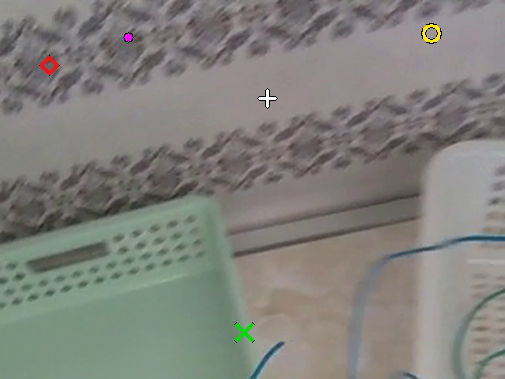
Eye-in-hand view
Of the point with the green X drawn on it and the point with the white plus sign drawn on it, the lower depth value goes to the point with the green X drawn on it.
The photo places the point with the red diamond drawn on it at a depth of 43.6cm.
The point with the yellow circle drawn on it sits 47.8cm from the camera.
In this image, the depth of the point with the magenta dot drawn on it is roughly 43.3cm.
